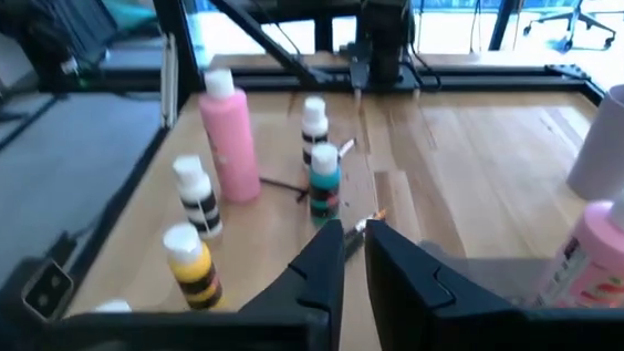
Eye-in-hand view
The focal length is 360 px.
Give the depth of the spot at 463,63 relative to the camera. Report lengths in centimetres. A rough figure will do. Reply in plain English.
Approximately 72 centimetres.
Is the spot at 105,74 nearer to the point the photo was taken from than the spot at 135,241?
no
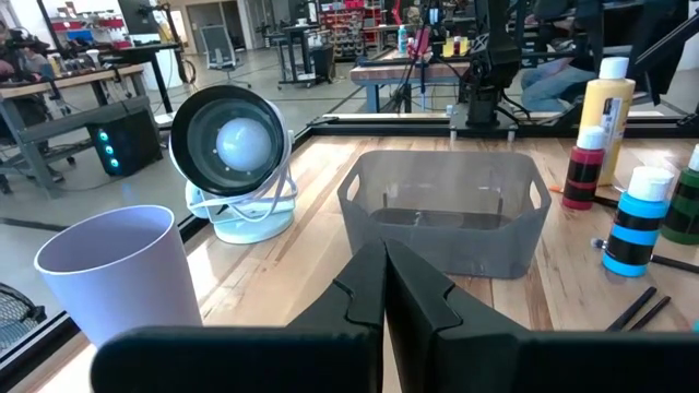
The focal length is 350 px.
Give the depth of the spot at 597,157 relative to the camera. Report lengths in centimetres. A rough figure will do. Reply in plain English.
Approximately 41 centimetres.
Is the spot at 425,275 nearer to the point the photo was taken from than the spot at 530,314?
yes
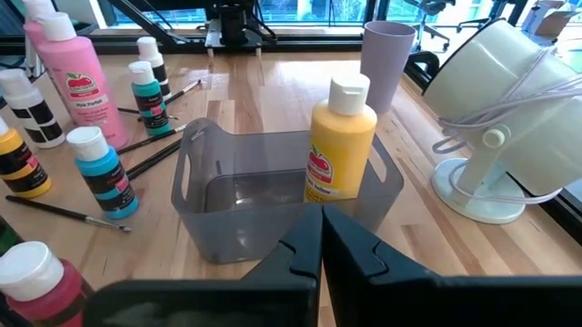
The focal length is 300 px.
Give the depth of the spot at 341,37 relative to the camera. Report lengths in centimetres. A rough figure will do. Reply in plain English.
Approximately 75 centimetres.
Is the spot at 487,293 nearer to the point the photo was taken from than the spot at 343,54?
yes
